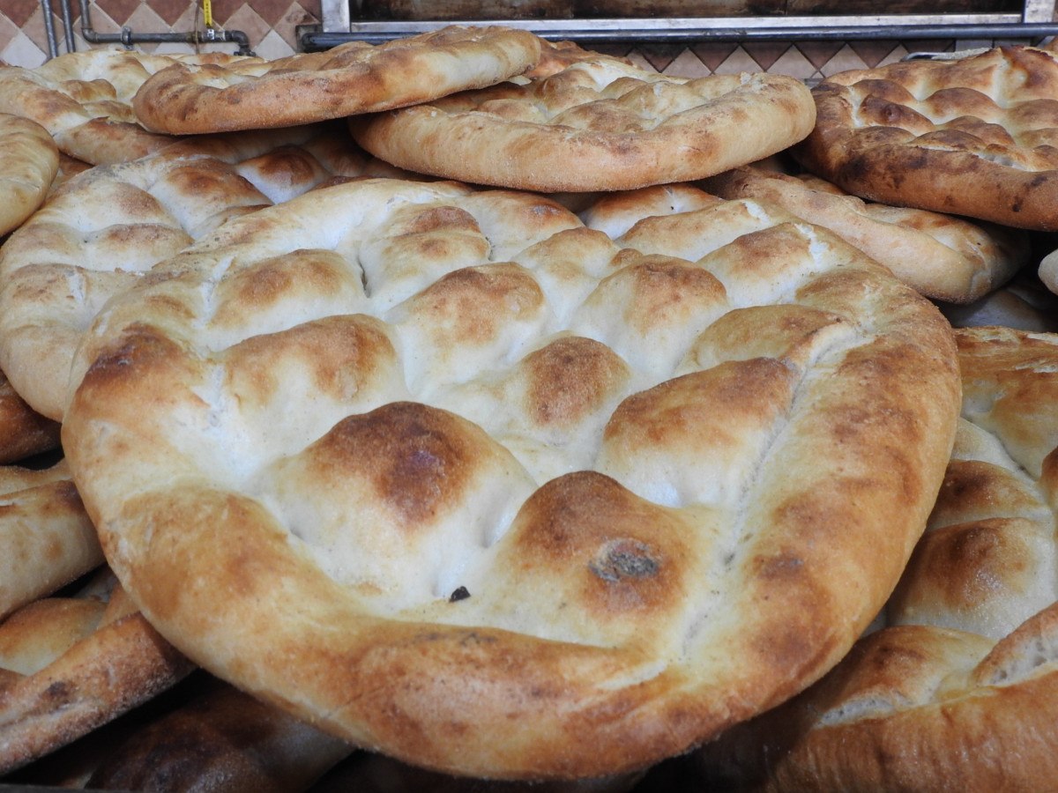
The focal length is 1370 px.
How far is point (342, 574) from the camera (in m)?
0.41
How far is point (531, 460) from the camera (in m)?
0.46
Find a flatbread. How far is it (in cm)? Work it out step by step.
Position in the image: (514, 465)
Edge pixels: (70, 459), (940, 471)
Size in the image = √((940 − 70)² + (471 − 459)²) = 870 px
Real size ≈ 28.0 cm
Depth = focal length × real size / size in the image = 1370 × 28.0 / 870 = 44.1 cm
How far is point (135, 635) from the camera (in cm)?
41.8
